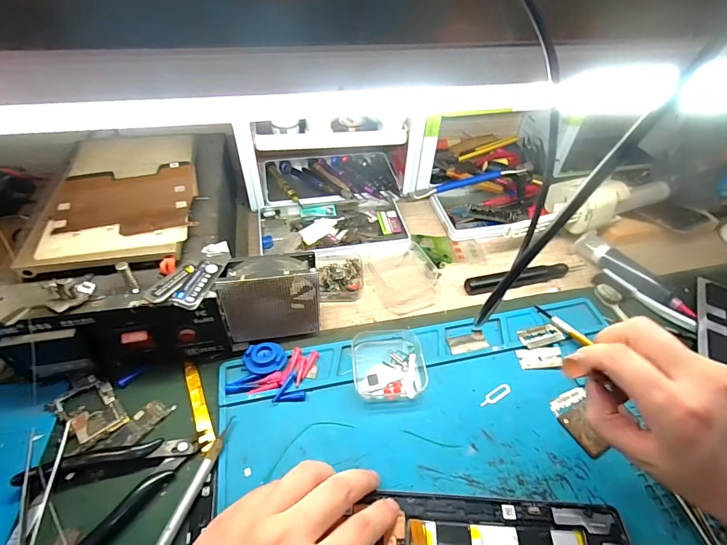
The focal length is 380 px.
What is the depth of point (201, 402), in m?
0.314
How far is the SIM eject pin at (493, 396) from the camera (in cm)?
33.0
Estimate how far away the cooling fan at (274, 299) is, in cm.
33.6
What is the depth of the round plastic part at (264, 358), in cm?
33.7
